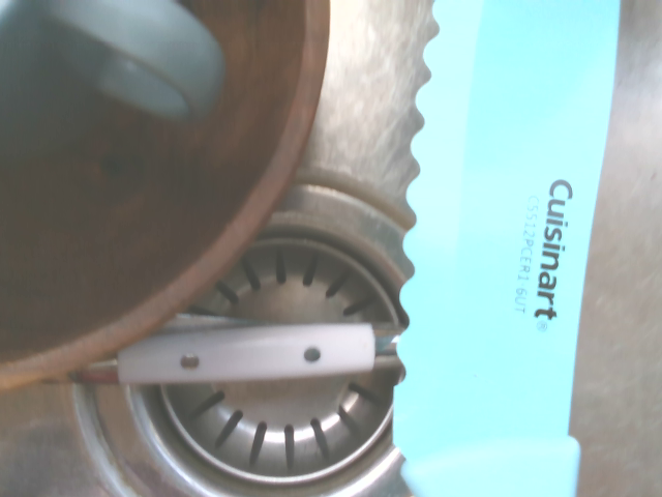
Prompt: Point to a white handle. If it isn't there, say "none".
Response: column 249, row 353

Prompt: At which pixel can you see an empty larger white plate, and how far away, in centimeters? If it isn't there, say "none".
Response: none

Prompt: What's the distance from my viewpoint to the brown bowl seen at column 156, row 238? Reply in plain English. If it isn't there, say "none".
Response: Along the camera's viewing axis, the brown bowl seen at column 156, row 238 is 18.0 cm out.

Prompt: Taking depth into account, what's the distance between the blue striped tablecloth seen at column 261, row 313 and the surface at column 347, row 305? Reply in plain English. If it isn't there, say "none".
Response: none

